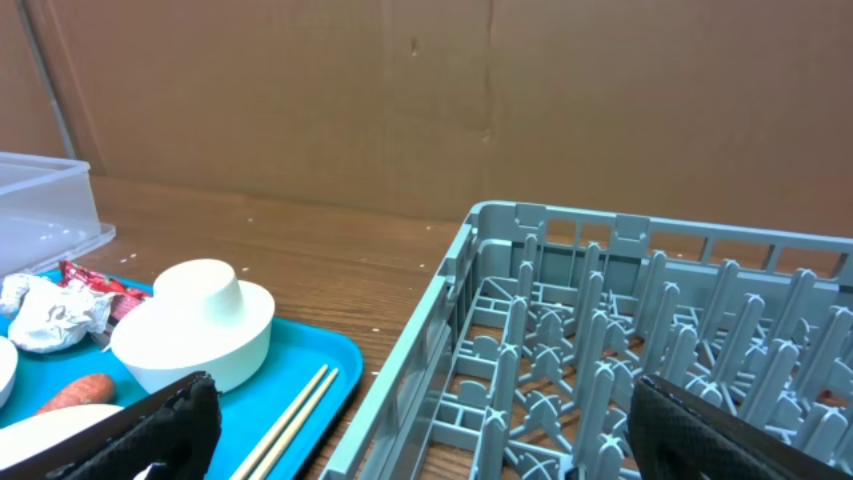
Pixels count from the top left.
Prompt: If a hook dragged the white tissue horizontally until it reached the nearer side edge of the picture, would it move right or left?
Response: left

Prompt: For a person standing where the camera is and facing the same way, which hand, right or left, is farther from the white tissue?
Response: right

Prompt: Turning the camera which way, left or right, would succeed in moving the bowl at (196,328) toward the centre of the frame?
Response: left

Prompt: Turn this picture through a full turn: is the bowl at (196,328) then on the left or right of it?
Response: left

